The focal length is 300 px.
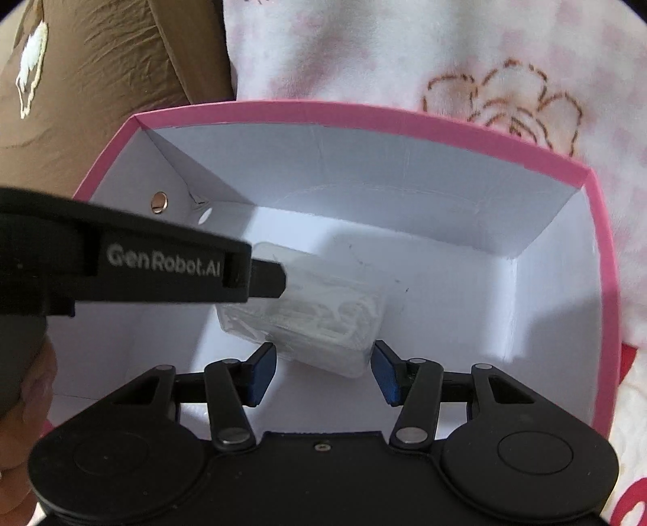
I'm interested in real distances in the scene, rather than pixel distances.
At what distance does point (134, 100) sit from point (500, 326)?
309 mm

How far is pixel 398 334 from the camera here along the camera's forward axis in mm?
189

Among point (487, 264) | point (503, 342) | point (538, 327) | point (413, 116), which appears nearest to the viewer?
point (413, 116)

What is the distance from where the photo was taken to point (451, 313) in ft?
0.618

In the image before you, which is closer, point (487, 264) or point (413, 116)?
point (413, 116)

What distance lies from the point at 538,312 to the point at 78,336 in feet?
0.969

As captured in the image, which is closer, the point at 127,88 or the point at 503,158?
the point at 503,158

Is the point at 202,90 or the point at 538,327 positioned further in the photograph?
the point at 202,90

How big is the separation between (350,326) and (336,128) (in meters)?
0.097

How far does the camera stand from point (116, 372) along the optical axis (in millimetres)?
192

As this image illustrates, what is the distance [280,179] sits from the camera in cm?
19.4

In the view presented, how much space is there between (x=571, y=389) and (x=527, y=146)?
0.361 feet

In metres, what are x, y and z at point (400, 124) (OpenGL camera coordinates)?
(0.036, 0.073, -0.124)

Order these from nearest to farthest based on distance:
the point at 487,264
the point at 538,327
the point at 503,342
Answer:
the point at 538,327 < the point at 503,342 < the point at 487,264

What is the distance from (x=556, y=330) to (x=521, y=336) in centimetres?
4.2

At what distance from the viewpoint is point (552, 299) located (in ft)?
0.422

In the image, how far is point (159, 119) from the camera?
0.155 m

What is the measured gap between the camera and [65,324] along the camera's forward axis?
14.2 centimetres

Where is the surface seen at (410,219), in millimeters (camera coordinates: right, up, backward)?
(58, 42, -194)

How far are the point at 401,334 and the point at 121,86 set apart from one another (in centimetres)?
27.1

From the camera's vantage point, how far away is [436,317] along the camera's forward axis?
0.620 feet

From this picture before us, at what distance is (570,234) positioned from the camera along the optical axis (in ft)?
0.381

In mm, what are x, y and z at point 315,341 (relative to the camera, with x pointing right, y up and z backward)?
(-4, -27, -131)
